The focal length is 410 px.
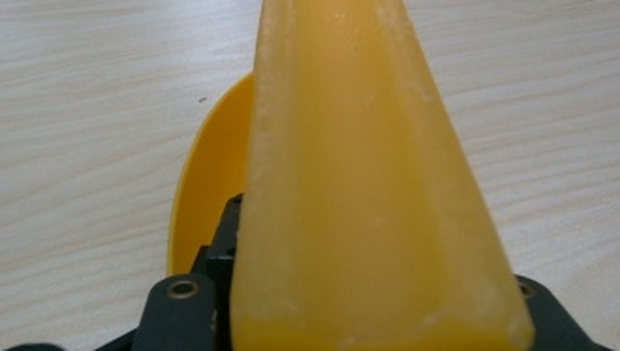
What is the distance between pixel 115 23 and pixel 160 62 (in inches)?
1.95

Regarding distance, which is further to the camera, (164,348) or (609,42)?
(609,42)

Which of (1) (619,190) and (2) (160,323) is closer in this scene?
(2) (160,323)

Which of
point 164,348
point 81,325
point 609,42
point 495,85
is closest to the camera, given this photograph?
point 164,348

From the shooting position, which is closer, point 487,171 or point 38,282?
point 38,282

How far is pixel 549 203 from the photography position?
0.581 feet

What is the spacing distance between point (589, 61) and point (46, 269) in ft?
0.939

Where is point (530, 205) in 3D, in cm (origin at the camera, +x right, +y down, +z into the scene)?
(9.3, 1.3, 17.6)

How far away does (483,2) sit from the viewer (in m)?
0.264

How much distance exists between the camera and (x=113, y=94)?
0.206 metres

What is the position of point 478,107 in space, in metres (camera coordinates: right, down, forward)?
(0.084, -0.034, 0.209)

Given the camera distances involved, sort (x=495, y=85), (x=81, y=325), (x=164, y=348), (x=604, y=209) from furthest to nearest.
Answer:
(x=495, y=85)
(x=604, y=209)
(x=81, y=325)
(x=164, y=348)

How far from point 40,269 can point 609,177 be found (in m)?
0.242

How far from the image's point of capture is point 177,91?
0.209 m

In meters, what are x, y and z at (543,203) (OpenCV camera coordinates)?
(0.099, 0.012, 0.177)

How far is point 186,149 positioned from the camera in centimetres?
18.7

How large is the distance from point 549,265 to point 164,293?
147mm

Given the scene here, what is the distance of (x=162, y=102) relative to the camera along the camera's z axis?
0.204 metres

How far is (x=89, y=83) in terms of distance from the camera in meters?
0.210

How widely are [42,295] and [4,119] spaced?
0.332ft

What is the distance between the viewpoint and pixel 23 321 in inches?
5.43

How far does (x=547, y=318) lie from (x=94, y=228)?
0.514ft

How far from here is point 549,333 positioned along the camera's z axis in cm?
6.9
